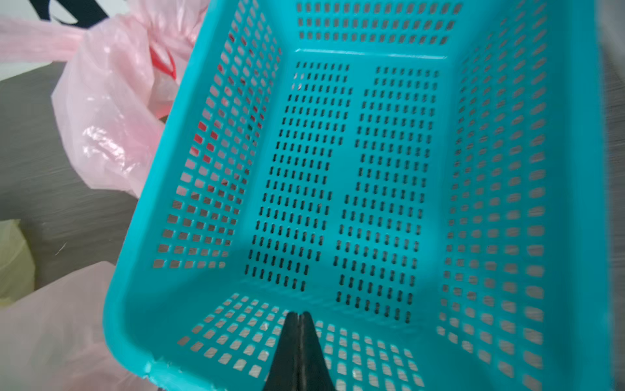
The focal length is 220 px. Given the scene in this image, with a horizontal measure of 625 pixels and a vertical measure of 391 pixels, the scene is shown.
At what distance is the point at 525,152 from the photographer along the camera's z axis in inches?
5.55

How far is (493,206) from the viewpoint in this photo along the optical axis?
0.158 m

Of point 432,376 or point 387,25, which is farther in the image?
point 387,25

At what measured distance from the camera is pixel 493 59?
7.24 inches

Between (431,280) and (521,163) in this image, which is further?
(431,280)

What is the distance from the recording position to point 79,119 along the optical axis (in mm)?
184

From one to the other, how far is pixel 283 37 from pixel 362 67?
100 mm

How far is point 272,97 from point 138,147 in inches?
5.83

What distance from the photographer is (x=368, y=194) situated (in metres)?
0.230

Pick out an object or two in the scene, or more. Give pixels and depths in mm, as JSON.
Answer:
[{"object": "teal basket", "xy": [371, 169], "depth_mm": 235}]

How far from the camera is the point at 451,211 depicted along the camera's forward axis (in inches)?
7.85

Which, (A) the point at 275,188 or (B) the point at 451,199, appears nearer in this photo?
(B) the point at 451,199

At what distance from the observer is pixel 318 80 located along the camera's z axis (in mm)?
270

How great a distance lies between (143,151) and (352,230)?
0.206 metres

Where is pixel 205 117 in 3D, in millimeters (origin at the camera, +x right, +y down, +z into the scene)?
(-83, -62, 184)

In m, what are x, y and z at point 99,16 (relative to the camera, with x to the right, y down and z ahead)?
(-0.343, -0.281, 0.366)

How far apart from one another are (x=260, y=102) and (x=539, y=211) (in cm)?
24.7

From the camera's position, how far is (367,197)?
0.229 meters
